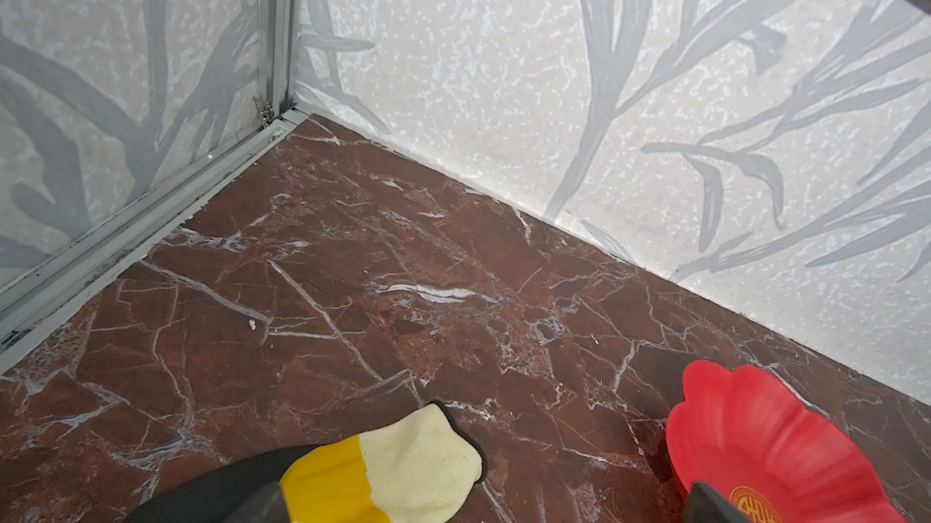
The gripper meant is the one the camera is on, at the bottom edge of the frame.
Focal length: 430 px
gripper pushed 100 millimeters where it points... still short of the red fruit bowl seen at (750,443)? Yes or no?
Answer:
Yes
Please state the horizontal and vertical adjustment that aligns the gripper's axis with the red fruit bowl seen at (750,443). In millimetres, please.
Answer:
272 millimeters right, 256 millimeters down
